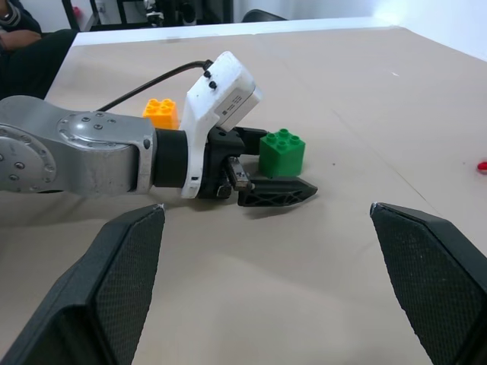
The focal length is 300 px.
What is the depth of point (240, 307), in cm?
19.0
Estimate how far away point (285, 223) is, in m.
0.246
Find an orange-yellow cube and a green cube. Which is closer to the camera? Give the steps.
Orange-yellow cube: pixel (161, 113), depth ≈ 31.2 cm
Green cube: pixel (281, 157), depth ≈ 26.6 cm
Depths: 26.6 < 31.2
Answer: green cube
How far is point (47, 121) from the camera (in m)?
0.194
